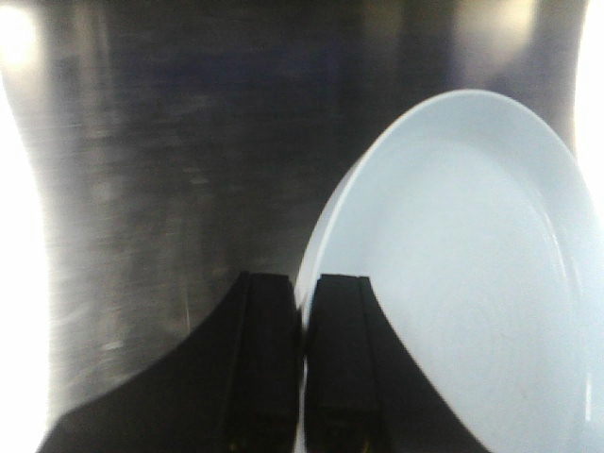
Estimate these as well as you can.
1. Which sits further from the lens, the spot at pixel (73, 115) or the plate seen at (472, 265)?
Probably the spot at pixel (73, 115).
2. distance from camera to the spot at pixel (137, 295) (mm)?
It's 228 millimeters away.
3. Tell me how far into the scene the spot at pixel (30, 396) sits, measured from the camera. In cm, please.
20.8 centimeters or so.
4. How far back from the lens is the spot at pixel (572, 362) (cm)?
It's 19.3 centimeters away.
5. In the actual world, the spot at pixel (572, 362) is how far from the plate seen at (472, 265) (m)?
Around 0.066 meters.
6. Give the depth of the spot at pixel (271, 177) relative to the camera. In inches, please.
That's 10.4 inches.
